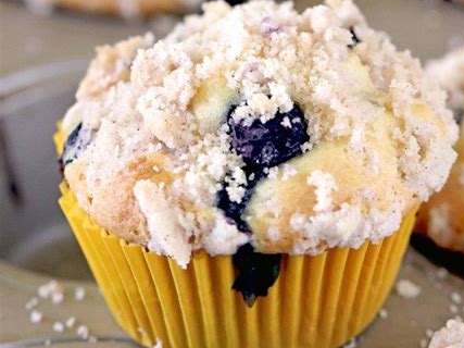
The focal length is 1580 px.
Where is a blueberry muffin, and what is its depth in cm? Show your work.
Pixel: (253, 176)
Opposite edges: (93, 271), (426, 78)
Apparent size = √((426 - 93)² + (271 - 78)²) = 385 px
Real size ≈ 7.2 cm
Depth = focal length · real size / apparent size = 1580 · 7.2 / 385 = 29.5 cm
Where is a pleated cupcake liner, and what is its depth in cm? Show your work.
Pixel: (223, 310)
Opposite edges: (102, 290), (383, 303)
Apparent size = √((383 - 102)² + (303 - 290)²) = 281 px
Real size ≈ 5.4 cm
Depth = focal length · real size / apparent size = 1580 · 5.4 / 281 = 30.4 cm
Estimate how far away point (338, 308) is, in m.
0.310
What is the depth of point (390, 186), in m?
0.289
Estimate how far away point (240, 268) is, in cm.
29.2
